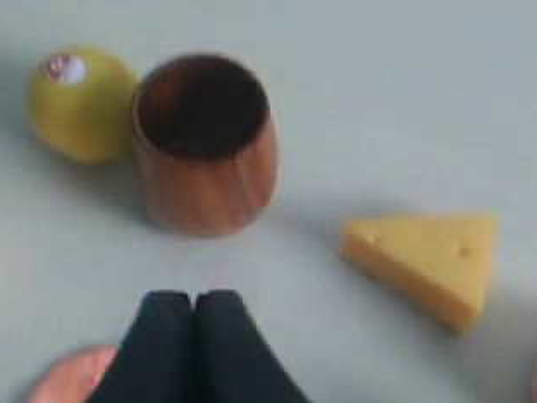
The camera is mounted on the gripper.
Guess the length of the wooden cup.
=> About 9.0 centimetres.
What's the actual width across the wooden cup?
=> Roughly 6.4 centimetres.
Please report the distance between the lens and the wooden cup.
=> Its depth is about 44.0 centimetres.
